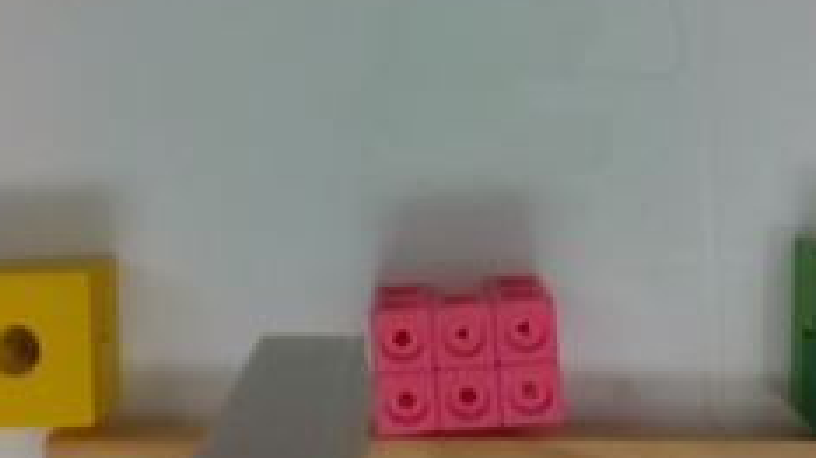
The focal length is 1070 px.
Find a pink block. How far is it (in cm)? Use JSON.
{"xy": [404, 309], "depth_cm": 34.1}
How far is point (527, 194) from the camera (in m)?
0.374
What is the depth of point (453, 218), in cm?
37.4
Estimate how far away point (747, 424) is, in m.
0.375
